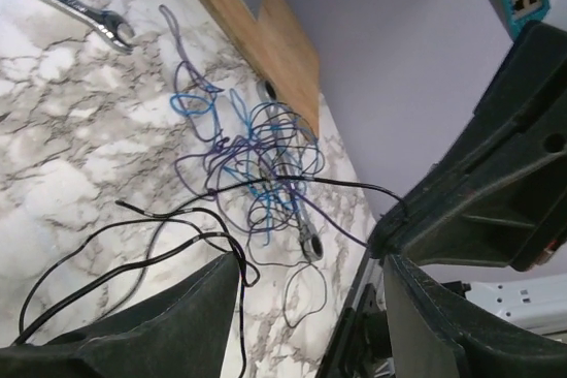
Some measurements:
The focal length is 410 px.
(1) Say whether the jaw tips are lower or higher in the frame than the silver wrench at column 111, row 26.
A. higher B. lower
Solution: B
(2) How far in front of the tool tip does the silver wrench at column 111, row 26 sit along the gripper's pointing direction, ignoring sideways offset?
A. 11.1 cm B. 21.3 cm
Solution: B
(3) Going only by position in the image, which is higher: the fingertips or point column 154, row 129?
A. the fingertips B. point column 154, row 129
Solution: B
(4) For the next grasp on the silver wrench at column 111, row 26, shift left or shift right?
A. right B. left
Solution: B
